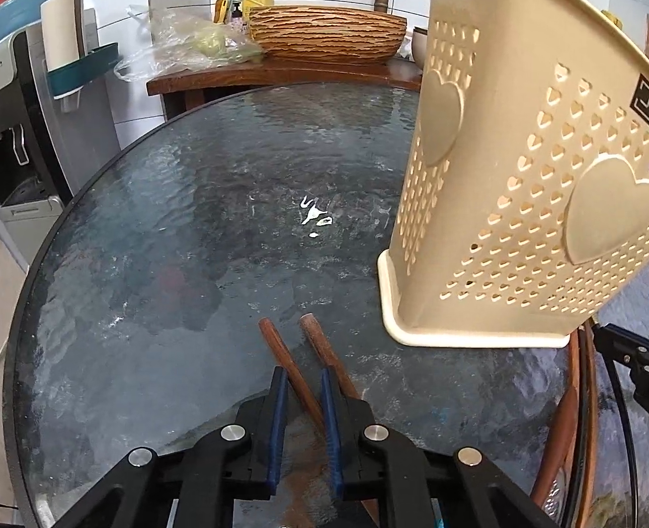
distant one of pixel [327, 341], pixel [343, 428]	Pixel [327, 341]
distance from camera to pixel [126, 264]	166 mm
depth reading for pixel [81, 409]	102 mm
closest to lens, pixel [509, 375] or pixel [359, 165]	Pixel [509, 375]
pixel [148, 374] depth	122 mm
Euclidean distance pixel [148, 374] to pixel [359, 165]	229 mm
